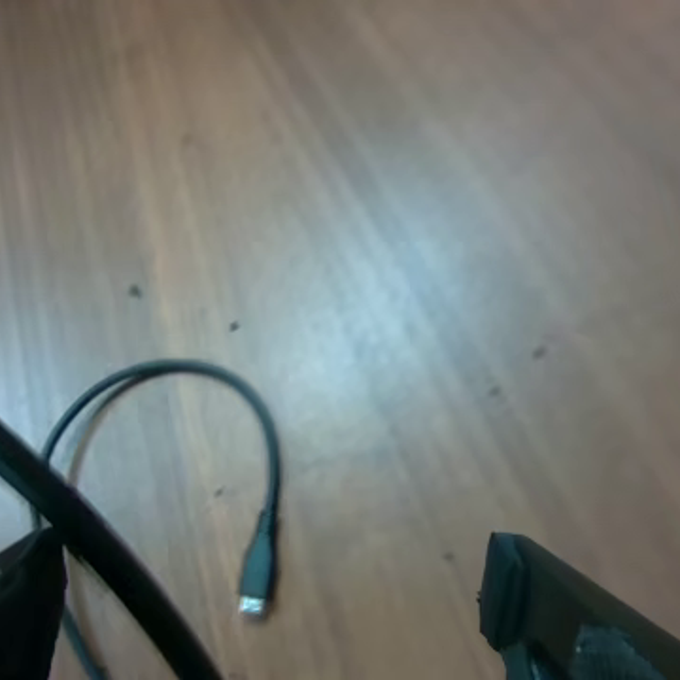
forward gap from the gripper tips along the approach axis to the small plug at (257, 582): 134 mm
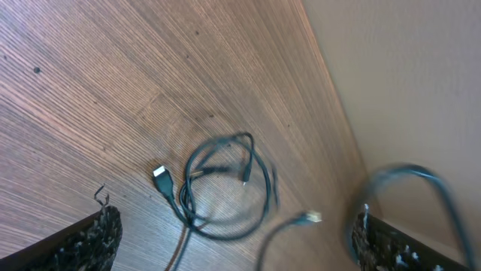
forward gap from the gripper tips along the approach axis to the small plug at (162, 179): 174 mm
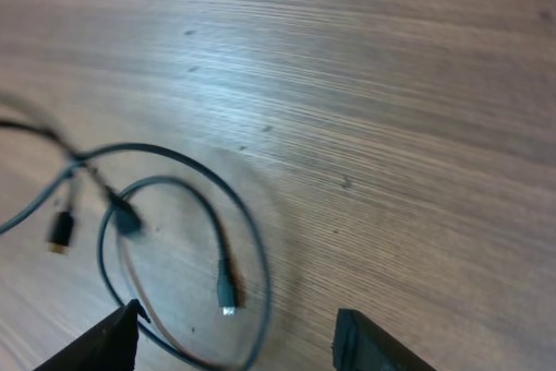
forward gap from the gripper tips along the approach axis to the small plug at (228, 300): 155 mm
